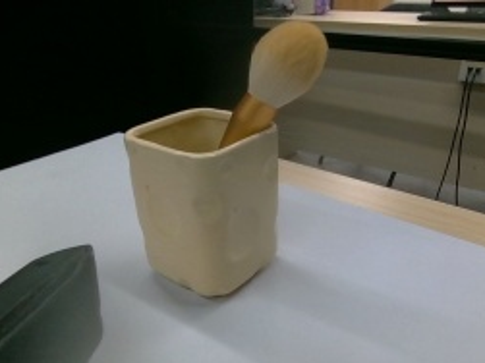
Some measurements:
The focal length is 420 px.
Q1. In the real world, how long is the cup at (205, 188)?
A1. A ruler laid along the cup at (205, 188) would read about 0.136 m.

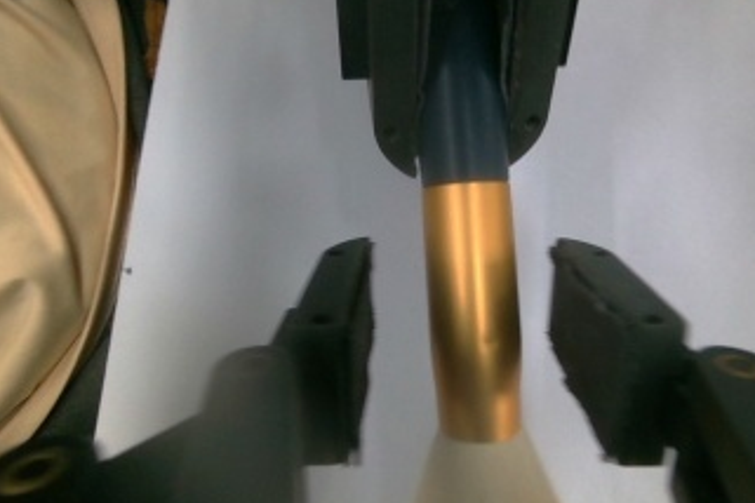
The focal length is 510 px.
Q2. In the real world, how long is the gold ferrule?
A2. A ruler laid along the gold ferrule would read about 0.044 m.

